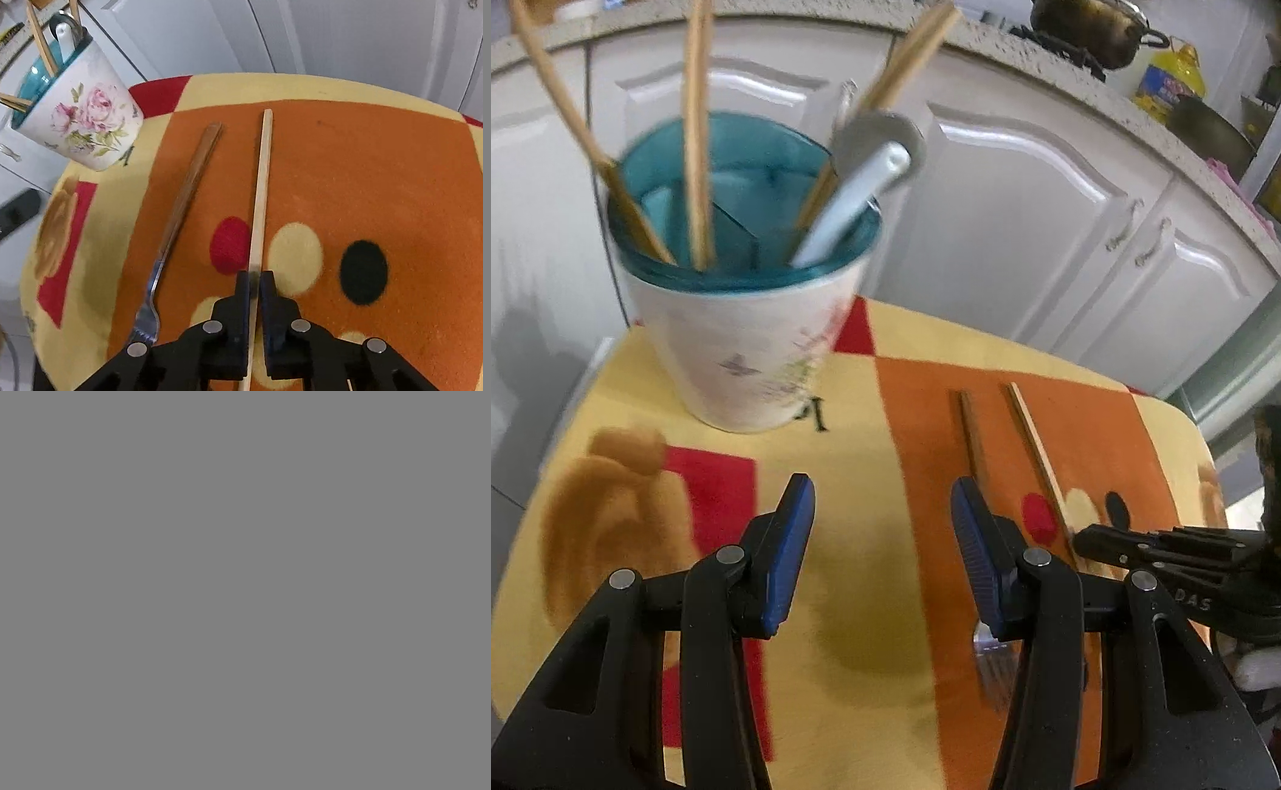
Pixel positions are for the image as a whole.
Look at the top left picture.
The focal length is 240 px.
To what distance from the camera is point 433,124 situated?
0.13m

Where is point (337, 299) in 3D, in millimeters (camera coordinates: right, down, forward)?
(50, 53, 110)

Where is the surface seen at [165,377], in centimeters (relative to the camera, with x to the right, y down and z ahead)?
(-2.2, 5.0, 5.1)

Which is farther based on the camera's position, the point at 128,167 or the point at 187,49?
the point at 187,49

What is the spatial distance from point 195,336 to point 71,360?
20.2 cm

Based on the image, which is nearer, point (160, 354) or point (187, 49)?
point (160, 354)

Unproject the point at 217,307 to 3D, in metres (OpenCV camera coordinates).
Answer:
(-0.010, 0.045, 0.091)

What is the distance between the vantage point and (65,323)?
0.17 metres

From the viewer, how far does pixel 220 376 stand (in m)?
0.06

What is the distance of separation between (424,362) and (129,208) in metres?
0.24

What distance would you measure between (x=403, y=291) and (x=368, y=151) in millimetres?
89

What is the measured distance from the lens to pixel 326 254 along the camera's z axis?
12.3 cm

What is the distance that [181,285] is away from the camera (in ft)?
0.47

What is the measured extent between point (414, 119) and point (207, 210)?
0.16 meters

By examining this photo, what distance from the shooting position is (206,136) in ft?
0.62

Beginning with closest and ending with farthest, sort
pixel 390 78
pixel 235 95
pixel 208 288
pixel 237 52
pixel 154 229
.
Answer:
pixel 208 288
pixel 154 229
pixel 235 95
pixel 390 78
pixel 237 52

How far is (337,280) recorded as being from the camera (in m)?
0.11

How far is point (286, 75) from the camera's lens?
19.8 cm

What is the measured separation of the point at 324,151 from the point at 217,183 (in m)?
0.08

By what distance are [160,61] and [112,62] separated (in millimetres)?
155

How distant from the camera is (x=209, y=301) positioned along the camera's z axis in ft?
0.44

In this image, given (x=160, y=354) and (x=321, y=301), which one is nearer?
(x=160, y=354)

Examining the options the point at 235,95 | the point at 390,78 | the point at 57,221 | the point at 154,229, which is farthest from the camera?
the point at 390,78
